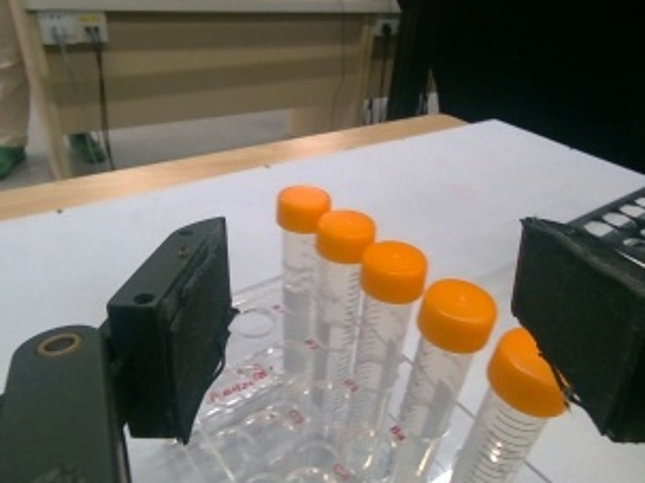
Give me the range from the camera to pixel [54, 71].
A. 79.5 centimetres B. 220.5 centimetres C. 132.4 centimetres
C.
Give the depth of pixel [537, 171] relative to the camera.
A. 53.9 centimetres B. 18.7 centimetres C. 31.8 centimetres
A.
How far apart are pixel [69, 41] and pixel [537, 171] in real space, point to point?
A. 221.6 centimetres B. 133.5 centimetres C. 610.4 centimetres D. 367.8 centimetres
B.
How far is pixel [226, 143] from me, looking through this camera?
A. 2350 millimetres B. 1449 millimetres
A.
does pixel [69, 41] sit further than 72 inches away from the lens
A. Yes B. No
B.
